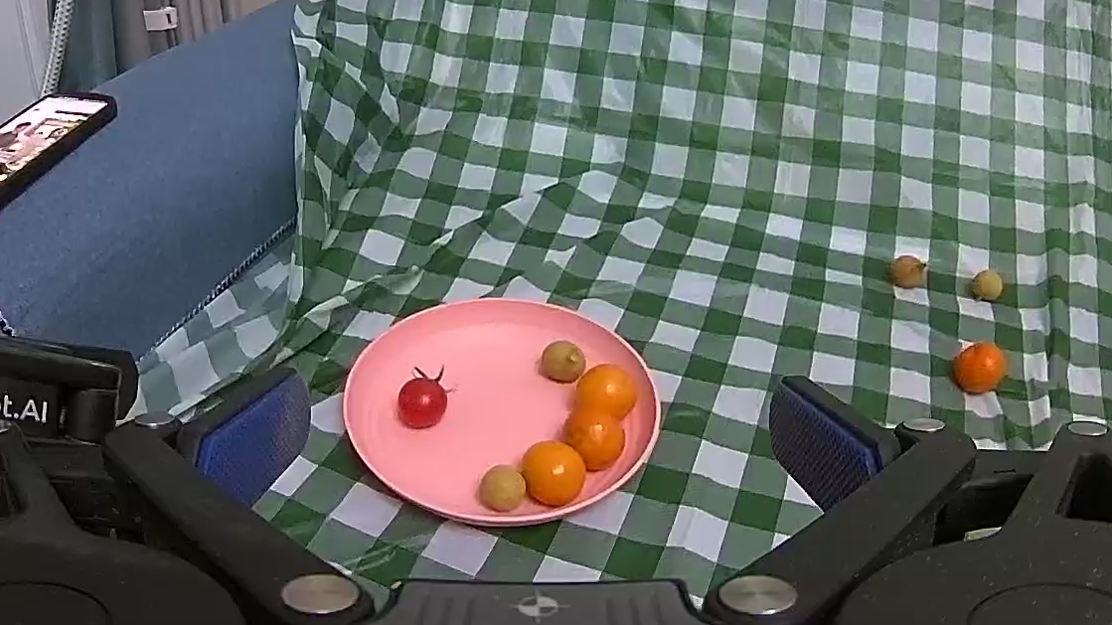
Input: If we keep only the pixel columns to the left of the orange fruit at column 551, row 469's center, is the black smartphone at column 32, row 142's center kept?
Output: Yes
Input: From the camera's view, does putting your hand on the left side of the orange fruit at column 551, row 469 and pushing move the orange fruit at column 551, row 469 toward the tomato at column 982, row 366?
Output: Yes
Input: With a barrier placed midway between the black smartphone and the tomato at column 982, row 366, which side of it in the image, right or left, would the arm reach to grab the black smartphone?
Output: Left
